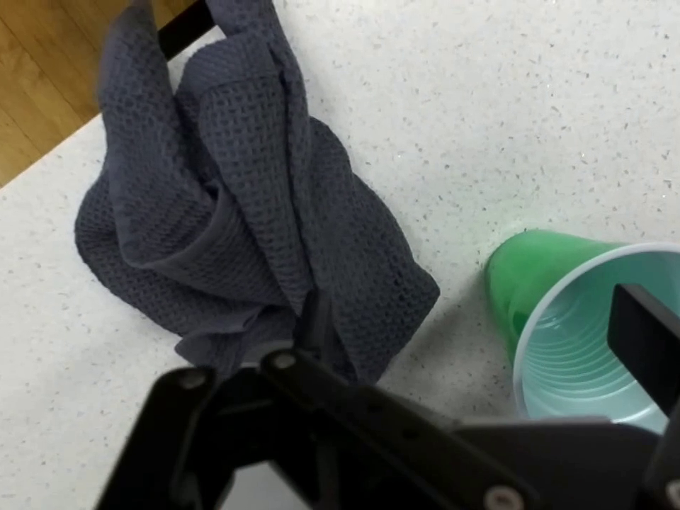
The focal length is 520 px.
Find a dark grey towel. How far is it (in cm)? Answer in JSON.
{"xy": [248, 177], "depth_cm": 20.4}
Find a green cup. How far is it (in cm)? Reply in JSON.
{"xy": [553, 265], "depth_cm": 19.6}
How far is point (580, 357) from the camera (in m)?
0.265
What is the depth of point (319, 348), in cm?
12.4
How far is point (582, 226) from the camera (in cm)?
29.3
